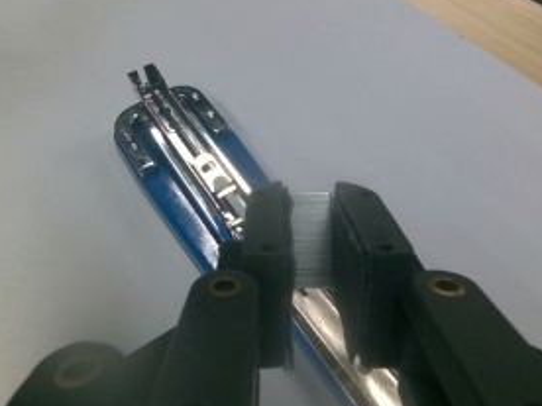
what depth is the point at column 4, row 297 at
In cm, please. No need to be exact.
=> 20 centimeters
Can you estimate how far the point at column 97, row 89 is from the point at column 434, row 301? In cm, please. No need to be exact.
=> 26 centimeters
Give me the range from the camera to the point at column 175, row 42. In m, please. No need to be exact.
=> 0.29 meters
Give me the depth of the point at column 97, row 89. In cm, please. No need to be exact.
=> 27 centimeters
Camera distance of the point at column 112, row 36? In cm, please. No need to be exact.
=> 30 centimeters
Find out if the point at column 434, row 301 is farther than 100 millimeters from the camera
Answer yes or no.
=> no
